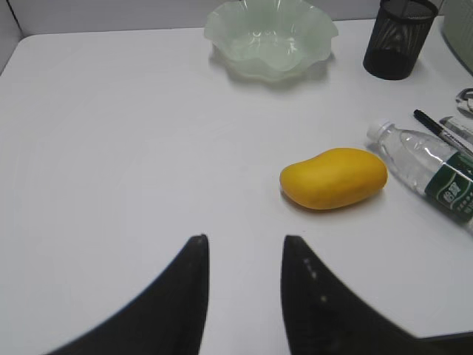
the bottle at <427, 164> side-to-side offset: 8.3 in to the right.
